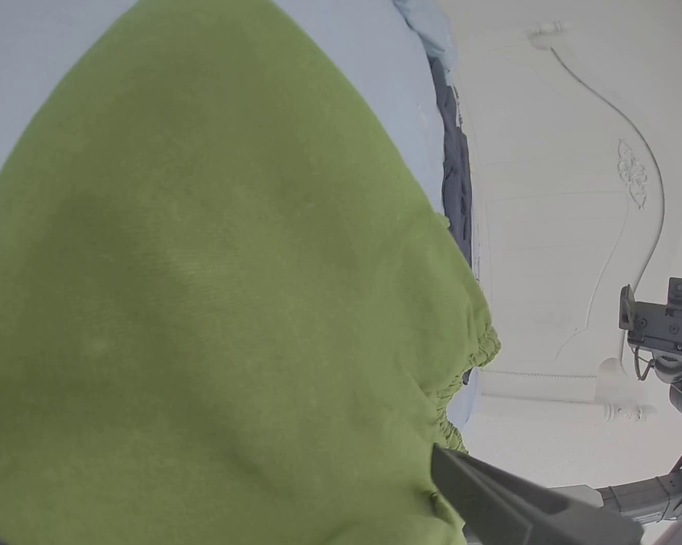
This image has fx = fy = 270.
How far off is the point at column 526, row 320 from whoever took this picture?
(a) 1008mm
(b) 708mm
b
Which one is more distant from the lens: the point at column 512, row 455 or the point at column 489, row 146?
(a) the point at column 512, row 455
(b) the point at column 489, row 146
b
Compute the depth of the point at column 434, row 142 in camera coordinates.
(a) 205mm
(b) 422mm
b
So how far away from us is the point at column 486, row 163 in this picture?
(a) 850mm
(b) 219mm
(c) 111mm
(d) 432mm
a
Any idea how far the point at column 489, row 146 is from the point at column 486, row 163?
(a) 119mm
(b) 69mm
b
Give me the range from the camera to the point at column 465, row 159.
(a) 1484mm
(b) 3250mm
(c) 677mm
c
